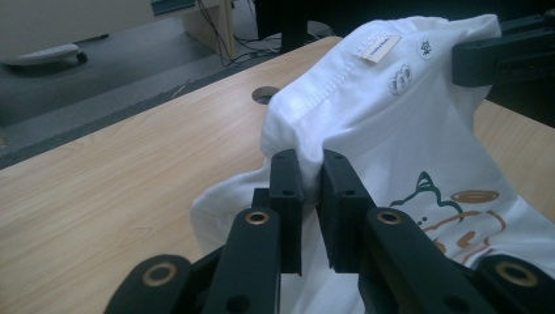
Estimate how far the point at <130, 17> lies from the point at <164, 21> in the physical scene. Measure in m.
It comes to 0.849 m.
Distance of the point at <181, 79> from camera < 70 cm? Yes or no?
no
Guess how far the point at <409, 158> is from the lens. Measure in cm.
It's 16.0 cm away.
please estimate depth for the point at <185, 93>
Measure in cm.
138.4 cm.
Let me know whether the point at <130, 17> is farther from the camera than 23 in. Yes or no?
yes
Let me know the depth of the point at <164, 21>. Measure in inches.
Roughly 77.9 in.
